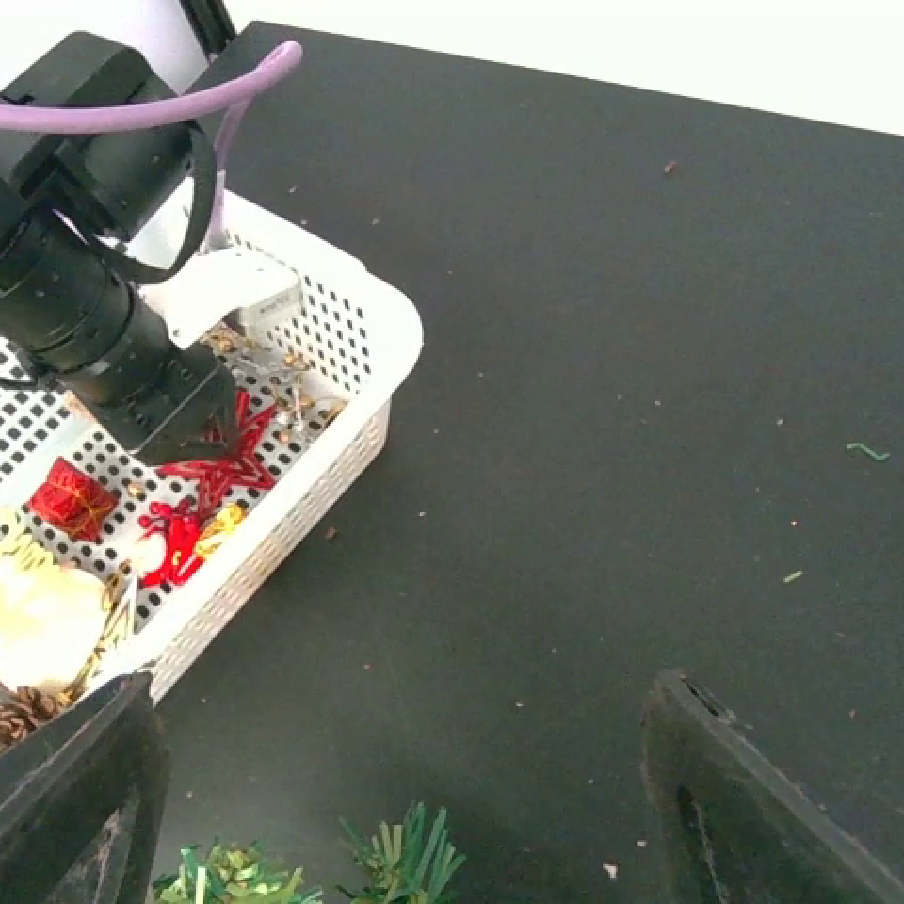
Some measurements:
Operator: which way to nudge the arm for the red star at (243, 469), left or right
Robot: left
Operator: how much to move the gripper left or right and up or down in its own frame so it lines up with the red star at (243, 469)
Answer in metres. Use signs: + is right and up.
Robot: [-0.096, -0.136]
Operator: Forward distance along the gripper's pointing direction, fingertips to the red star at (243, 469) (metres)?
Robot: 0.333
